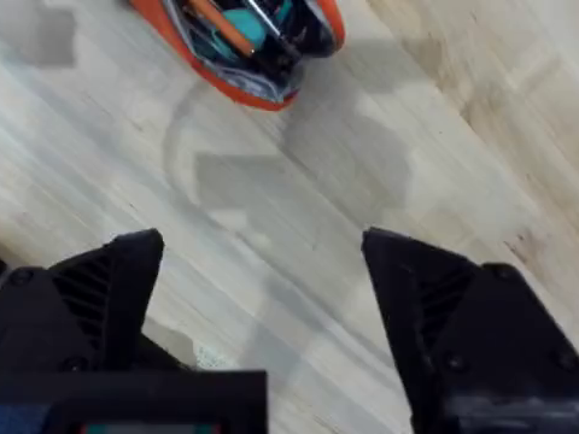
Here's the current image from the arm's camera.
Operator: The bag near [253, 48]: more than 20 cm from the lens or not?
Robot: yes
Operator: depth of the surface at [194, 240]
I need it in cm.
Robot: 43.0 cm
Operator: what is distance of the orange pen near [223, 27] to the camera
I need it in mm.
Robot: 324 mm
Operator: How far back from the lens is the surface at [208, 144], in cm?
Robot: 39.7 cm
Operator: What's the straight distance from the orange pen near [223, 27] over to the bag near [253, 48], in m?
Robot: 0.027 m
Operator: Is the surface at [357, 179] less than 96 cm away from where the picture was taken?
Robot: yes
